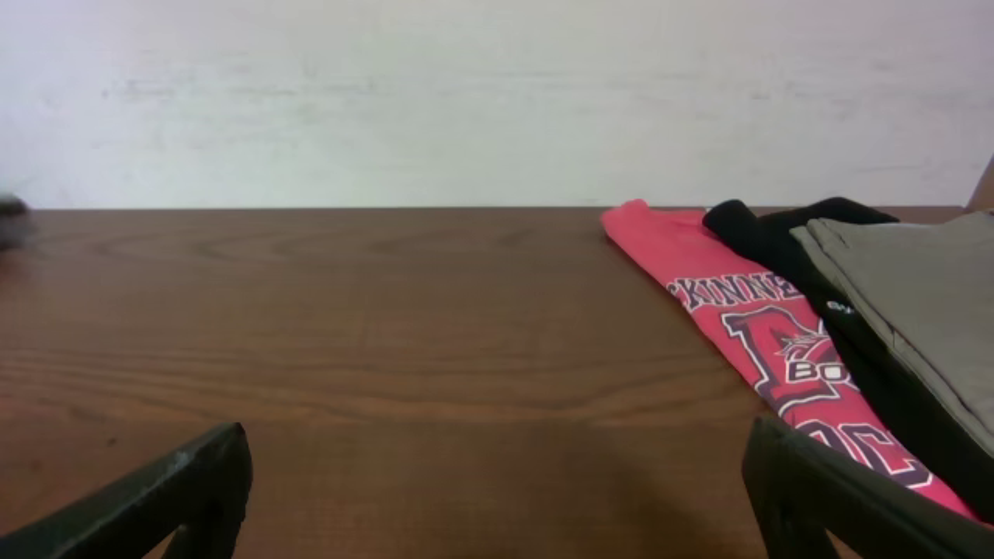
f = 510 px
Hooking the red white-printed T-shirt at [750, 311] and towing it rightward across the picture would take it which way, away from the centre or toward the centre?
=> away from the centre
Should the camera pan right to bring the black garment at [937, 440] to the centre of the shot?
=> yes
